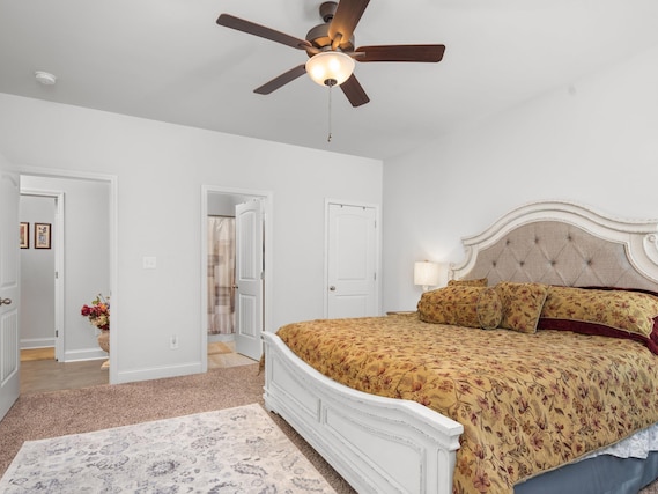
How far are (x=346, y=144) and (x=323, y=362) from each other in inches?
118

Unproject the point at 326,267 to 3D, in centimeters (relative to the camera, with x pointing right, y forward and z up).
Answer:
(-3, 491, -25)

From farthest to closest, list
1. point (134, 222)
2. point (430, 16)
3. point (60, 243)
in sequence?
point (60, 243) → point (134, 222) → point (430, 16)

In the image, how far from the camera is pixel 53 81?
3030mm

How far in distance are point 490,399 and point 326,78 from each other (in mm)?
1655

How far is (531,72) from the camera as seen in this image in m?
2.94

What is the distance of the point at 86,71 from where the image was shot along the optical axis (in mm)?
2916

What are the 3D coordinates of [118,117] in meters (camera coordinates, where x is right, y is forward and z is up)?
(-1.98, 3.78, 1.22)

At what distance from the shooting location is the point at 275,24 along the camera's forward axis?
2337 millimetres

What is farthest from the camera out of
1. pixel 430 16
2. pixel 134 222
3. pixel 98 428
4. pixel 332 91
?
pixel 134 222

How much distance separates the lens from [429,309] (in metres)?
3.13

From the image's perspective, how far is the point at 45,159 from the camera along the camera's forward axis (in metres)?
3.48

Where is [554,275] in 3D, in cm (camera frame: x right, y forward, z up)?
(174, 315, -22)

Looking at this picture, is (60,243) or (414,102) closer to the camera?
(414,102)

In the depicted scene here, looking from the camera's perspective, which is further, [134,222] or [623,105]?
[134,222]

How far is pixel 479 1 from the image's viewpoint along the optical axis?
7.03 ft

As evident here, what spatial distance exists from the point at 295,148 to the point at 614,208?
317 cm

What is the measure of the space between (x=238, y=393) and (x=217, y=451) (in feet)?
3.46

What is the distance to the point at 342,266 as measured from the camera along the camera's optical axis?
16.6ft

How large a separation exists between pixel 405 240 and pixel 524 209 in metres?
1.67

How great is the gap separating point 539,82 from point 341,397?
2.76m

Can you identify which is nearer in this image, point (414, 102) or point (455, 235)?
point (414, 102)

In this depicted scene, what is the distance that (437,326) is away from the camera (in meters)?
2.89
